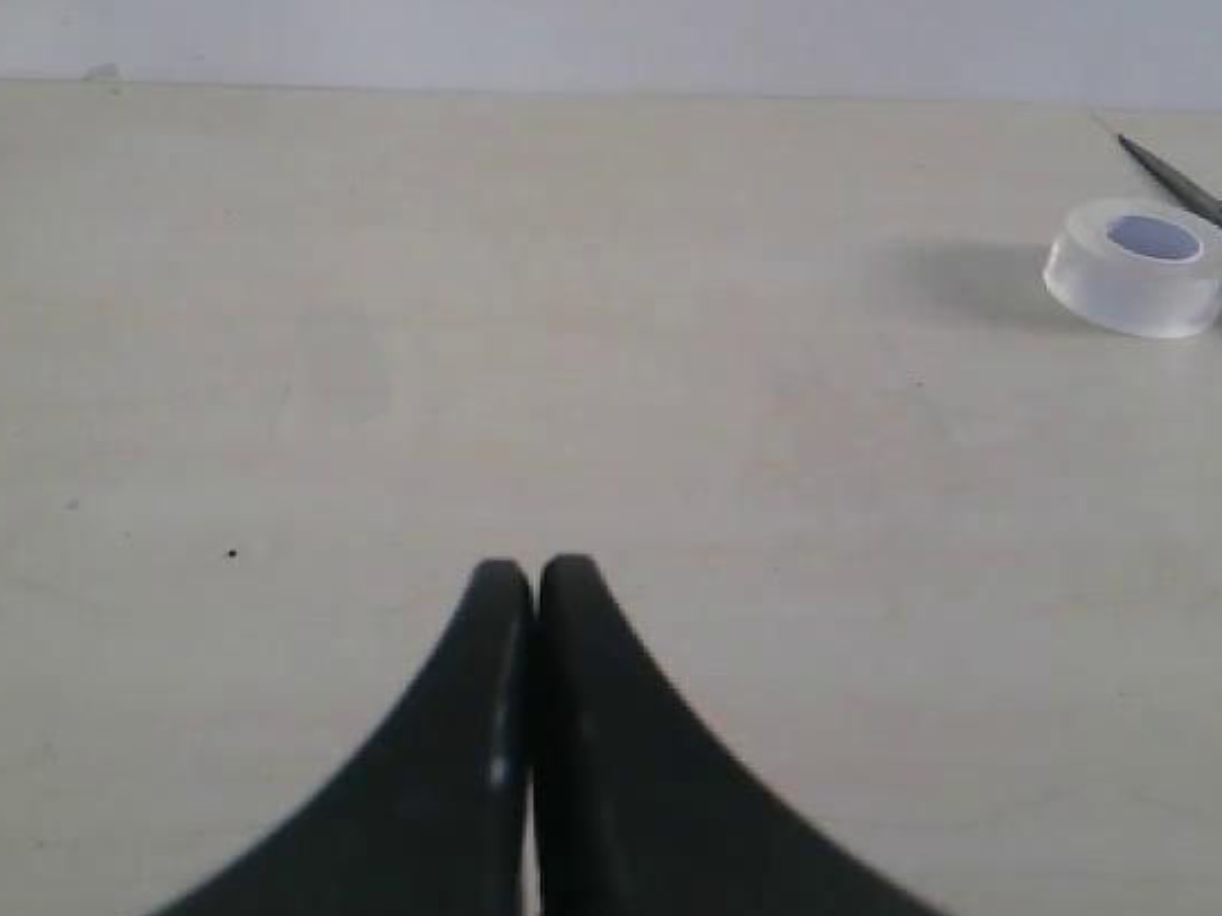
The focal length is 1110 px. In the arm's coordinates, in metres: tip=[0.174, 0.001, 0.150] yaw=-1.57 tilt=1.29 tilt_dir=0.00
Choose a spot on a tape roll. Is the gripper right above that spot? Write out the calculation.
Tape roll: pixel (1144, 268)
Spot straight below the gripper: below the image
Offset right in the image: about 0.259 m
Offset up in the image: about 0.321 m
Image right, in the arm's axes = (cos(yaw), sin(yaw)) = (cos(-1.57), sin(-1.57)) = (0.001, -1.000)
Image up, in the arm's axes = (-sin(yaw), cos(yaw)) = (1.000, 0.001)
Move = offset right * image right + offset up * image up = 0.259 * (0.001, -1.000) + 0.321 * (1.000, 0.001) = (0.321, -0.259) m
Goal = tip + move = (0.174, 0.001) + (0.321, -0.259) = (0.495, -0.258) m
Length of the move = sqrt(0.321^2 + (-0.259)^2) = 0.412 m
Lined up (within 0.02 m)? 0.412 >= 0.02, so no
